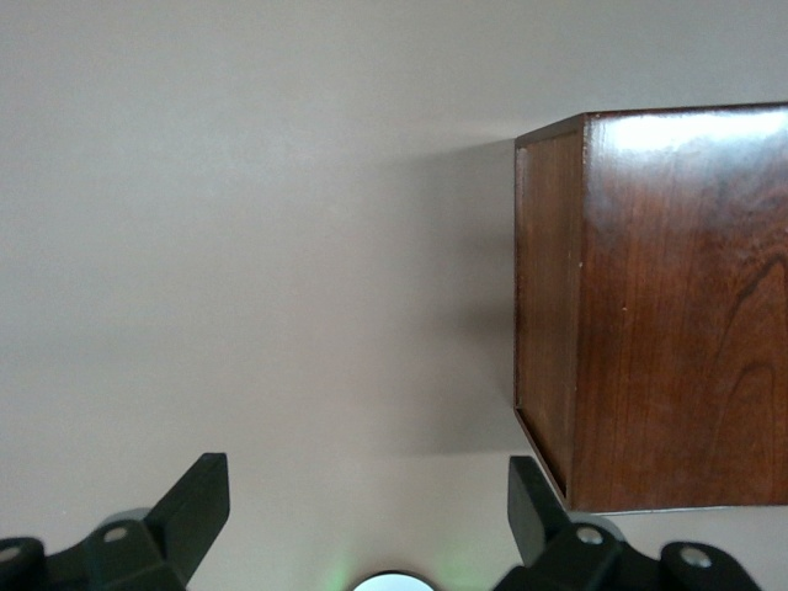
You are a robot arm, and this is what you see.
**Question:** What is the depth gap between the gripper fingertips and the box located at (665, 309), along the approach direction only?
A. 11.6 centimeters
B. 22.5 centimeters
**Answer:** B.

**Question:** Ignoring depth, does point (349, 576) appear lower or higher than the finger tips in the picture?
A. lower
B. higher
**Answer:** A.

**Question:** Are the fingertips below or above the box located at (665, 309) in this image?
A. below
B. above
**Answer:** A.

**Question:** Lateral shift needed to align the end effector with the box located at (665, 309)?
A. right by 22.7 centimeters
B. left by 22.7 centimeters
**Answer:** A.

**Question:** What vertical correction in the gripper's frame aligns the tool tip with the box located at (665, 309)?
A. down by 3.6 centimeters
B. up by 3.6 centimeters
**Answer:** B.

